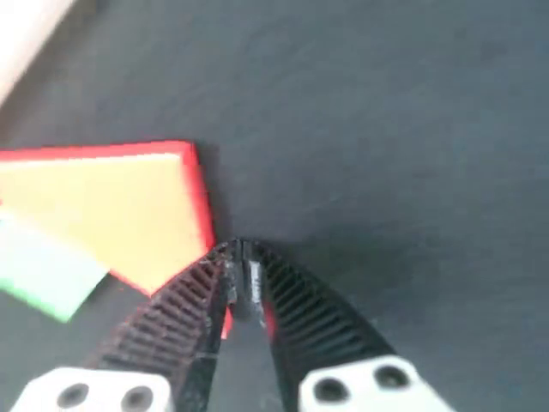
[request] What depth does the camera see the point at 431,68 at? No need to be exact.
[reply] ~9 centimeters
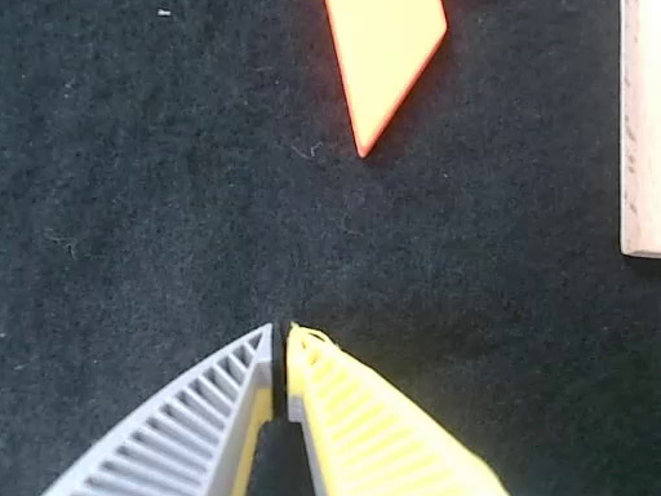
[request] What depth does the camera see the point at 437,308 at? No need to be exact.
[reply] ~13 centimeters
